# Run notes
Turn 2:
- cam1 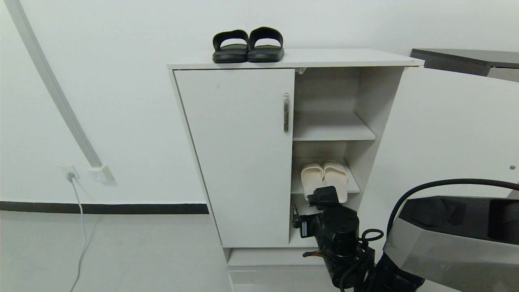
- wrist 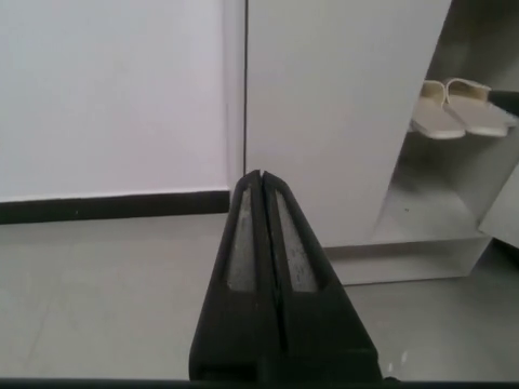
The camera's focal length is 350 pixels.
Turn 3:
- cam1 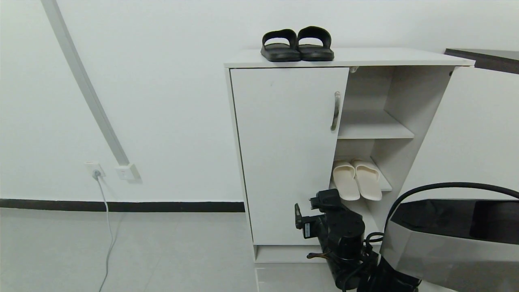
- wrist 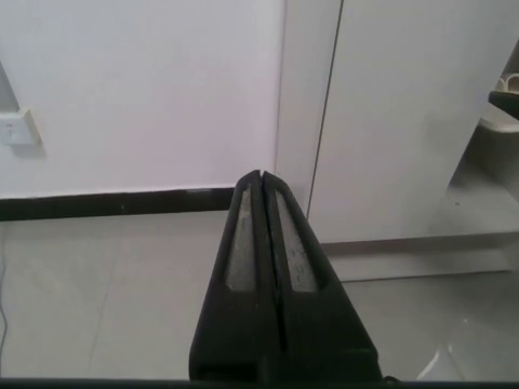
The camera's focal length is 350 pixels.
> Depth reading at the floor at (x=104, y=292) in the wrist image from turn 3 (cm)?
69.7 cm
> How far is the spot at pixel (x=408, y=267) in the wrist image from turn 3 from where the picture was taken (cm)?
78.9 cm
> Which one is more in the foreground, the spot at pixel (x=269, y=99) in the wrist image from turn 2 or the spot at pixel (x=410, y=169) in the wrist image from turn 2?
The spot at pixel (x=269, y=99) in the wrist image from turn 2
